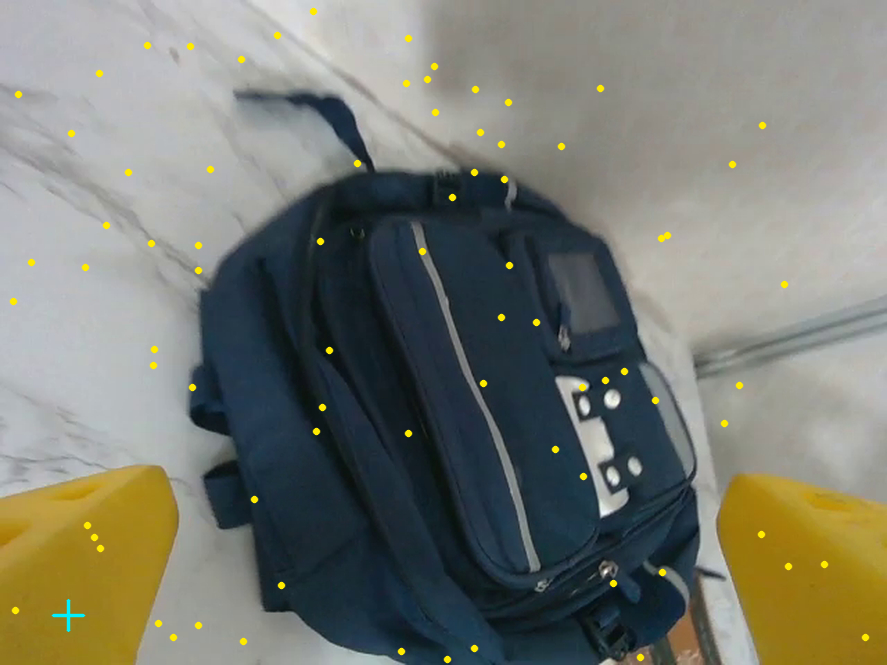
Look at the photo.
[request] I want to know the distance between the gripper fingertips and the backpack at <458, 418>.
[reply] 21.4 cm.
